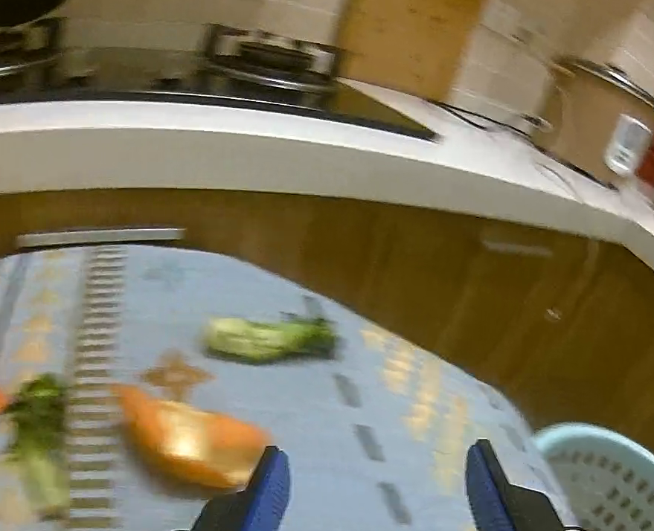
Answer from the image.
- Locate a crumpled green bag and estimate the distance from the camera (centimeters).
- Not in frame.
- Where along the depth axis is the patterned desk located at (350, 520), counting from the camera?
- Roughly 20.1 cm.
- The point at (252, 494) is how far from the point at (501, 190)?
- Roughly 47.0 cm.
